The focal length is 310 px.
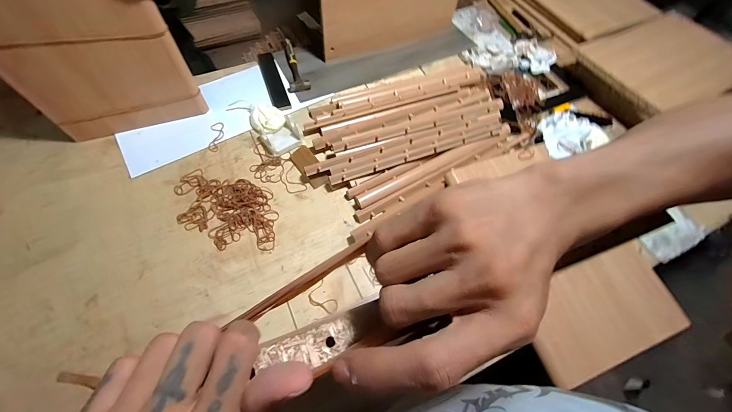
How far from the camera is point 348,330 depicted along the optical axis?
18.3 cm

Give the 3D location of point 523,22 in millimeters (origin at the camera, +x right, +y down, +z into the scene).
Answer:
(740, -864, 1456)

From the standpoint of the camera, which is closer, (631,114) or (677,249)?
(677,249)

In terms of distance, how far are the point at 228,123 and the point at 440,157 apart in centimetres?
69.4

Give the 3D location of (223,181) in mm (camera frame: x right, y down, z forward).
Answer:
(-418, -73, 910)

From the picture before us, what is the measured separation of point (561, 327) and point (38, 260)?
4.282ft

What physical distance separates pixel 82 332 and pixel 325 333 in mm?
832

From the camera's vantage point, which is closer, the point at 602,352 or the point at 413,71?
the point at 602,352

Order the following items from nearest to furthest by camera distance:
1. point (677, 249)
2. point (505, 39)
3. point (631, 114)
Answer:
point (677, 249) → point (631, 114) → point (505, 39)

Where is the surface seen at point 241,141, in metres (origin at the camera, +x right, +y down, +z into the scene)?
(-0.401, -0.208, 0.994)

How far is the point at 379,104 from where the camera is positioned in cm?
104.8

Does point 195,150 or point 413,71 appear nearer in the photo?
point 195,150

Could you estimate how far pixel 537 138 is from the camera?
994mm

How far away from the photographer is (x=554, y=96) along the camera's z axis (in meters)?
1.224

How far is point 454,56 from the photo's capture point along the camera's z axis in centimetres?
127.6

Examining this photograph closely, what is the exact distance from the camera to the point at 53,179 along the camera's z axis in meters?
0.905

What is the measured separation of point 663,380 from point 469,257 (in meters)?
1.898

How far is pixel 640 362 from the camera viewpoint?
1.414 m

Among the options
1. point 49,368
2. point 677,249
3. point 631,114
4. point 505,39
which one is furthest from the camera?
point 505,39

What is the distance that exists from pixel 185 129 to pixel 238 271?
53.2 centimetres

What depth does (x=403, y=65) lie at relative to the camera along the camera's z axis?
1.291m

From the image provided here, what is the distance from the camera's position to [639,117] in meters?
1.086

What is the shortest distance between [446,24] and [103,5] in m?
1.138
